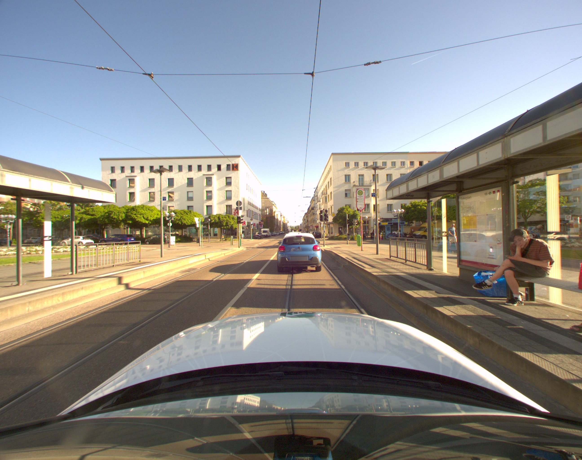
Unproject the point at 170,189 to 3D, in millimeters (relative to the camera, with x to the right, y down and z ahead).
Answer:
(-26902, -8266, 47070)

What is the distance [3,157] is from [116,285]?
349cm

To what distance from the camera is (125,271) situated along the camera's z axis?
6.83 m

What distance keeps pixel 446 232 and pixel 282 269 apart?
5.36m

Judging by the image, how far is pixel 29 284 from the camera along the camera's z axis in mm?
5590

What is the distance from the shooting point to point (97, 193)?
632 centimetres

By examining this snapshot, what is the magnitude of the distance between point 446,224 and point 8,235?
81.6 m

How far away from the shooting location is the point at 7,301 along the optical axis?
398 centimetres

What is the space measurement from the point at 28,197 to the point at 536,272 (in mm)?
11126

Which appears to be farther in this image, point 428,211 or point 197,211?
point 197,211

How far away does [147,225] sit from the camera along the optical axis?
127ft

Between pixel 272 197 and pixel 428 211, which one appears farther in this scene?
pixel 272 197

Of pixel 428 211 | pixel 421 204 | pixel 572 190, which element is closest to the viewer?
pixel 428 211

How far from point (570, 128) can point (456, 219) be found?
3.57m

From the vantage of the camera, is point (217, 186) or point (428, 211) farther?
point (217, 186)

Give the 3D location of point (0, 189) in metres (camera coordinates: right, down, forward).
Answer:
(-7.09, -0.93, 5.25)

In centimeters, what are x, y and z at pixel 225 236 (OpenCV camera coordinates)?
(-1326, 147, 4143)

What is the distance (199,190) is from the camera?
47.1 meters

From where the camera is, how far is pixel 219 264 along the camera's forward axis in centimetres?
1031

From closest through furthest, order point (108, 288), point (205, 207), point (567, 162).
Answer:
point (567, 162) → point (108, 288) → point (205, 207)

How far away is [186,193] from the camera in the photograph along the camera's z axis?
4705cm

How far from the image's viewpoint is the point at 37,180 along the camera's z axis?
4828 mm

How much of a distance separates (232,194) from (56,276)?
41.6 m
